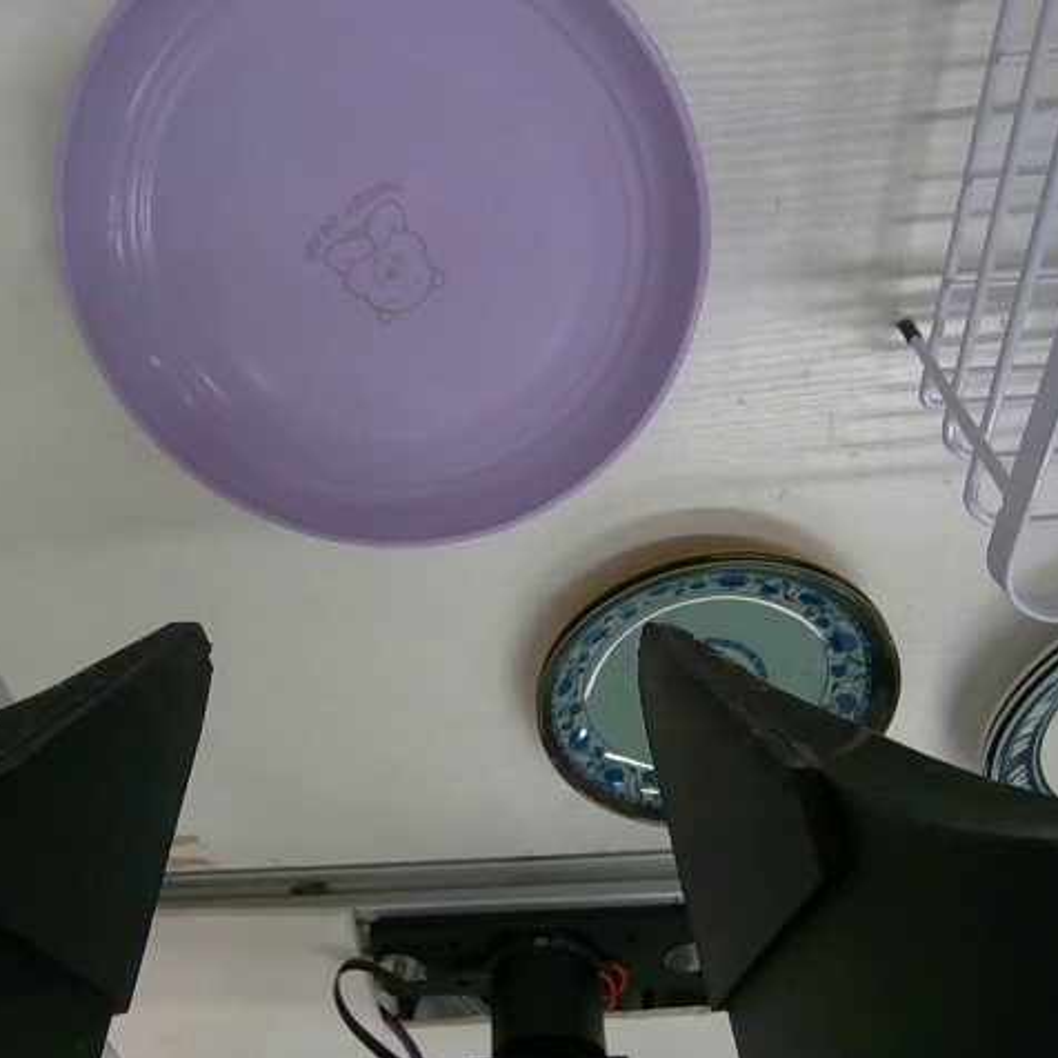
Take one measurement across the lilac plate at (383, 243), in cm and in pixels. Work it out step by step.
Physical size ~ 20.2 cm
Opposite edges: (65, 272), (703, 272)
Apparent size = 703 - 65 = 638 px
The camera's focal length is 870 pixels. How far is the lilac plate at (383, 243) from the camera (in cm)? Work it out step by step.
Depth = focal length * physical size / apparent size = 870 * 20.2 / 638 = 27.5 cm
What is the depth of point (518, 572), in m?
0.360
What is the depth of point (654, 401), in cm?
29.1
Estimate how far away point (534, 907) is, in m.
0.488
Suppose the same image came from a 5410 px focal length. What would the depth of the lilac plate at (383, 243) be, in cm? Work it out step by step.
Depth = focal length * physical size / apparent size = 5410 * 20.2 / 638 = 171.3 cm
